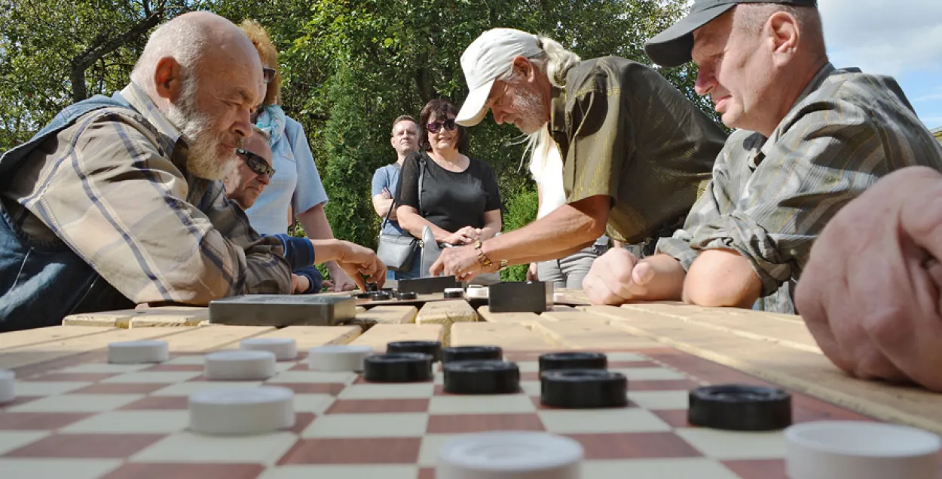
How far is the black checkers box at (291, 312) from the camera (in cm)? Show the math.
Edge pixels: (209, 311), (356, 310)
Actual size ≈ 30.8 cm
Apparent size = √((356 − 209)² + (311 − 310)²) = 147 px
Focal length ≈ 780 px
Distance from the camera = focal length × actual size ÷ apparent size = 780 × 30.8 ÷ 147 = 163.4 cm
